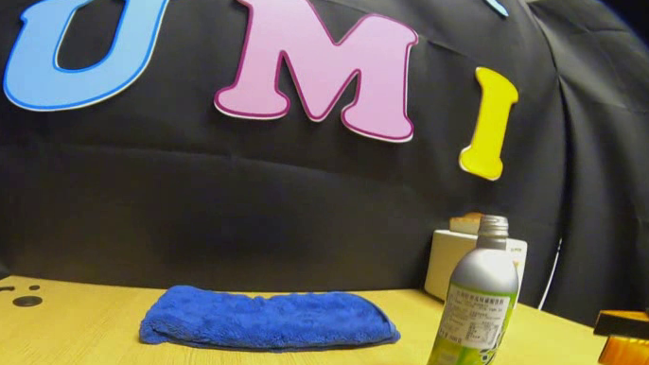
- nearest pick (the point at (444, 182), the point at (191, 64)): The point at (191, 64).
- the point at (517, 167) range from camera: 74.0 centimeters.
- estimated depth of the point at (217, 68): 47.5 centimeters.
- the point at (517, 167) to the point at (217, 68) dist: 78.2 centimeters.
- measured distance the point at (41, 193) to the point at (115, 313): 28.9 centimeters.
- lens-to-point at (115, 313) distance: 33.3 centimeters.
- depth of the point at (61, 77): 36.2 centimeters.
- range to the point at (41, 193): 36.8 centimeters.
